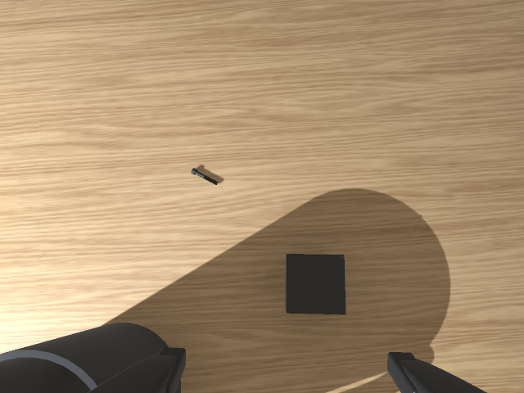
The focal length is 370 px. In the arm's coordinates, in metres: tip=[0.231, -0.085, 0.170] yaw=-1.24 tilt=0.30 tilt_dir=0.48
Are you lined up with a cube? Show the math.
Cube: at (315, 284)
Where the gripper would land: (283, 322)
Offset right in the image ≈ 0.019 m
Offset up in the image ≈ 0.026 m
Image right, in the arm's axes = (cos(yaw), sin(yaw)) = (cos(-1.24), sin(-1.24)) = (0.325, -0.946)
Image up, in the arm's axes = (-sin(yaw), cos(yaw)) = (0.946, 0.325)
Move = offset right * image right + offset up * image up = 0.019 * (0.325, -0.946) + 0.026 * (0.946, 0.325) = (0.031, -0.010) m
Goal = tip + move = (0.231, -0.085) + (0.031, -0.010) = (0.262, -0.095) m
Length of the move = sqrt(0.031^2 + (-0.010)^2) = 0.033 m
Lined up (within 0.02 m)? 0.033 >= 0.02, so no
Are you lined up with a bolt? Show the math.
Bolt: at (203, 176)
Where the gripper would land: (283, 322)
Offset right in the image ≈ -0.060 m
Offset up in the image ≈ 0.102 m
Image right, in the arm's axes = (cos(yaw), sin(yaw)) = (cos(-1.24), sin(-1.24)) = (0.325, -0.946)
Image up, in the arm's axes = (-sin(yaw), cos(yaw)) = (0.946, 0.325)
Move = offset right * image right + offset up * image up = -0.060 * (0.325, -0.946) + 0.102 * (0.946, 0.325) = (0.077, 0.090) m
Goal = tip + move = (0.231, -0.085) + (0.077, 0.090) = (0.308, 0.005) m
Length of the move = sqrt(0.077^2 + 0.090^2) = 0.118 m
Lined up (within 0.02 m)? 0.118 >= 0.02, so no
